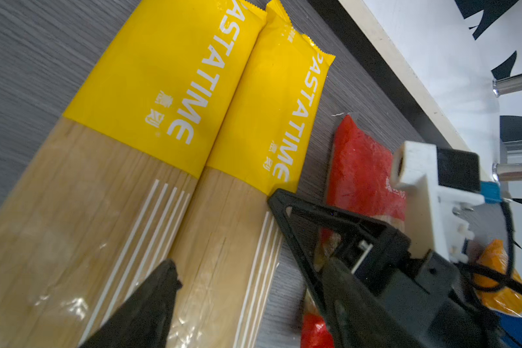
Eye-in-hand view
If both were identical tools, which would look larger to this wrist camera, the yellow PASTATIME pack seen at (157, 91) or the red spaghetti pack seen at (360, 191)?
The yellow PASTATIME pack.
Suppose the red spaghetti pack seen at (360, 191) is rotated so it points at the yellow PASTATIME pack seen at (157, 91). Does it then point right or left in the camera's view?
Left.
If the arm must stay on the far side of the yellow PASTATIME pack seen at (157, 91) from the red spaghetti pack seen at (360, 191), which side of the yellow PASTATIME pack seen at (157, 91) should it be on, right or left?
Left.
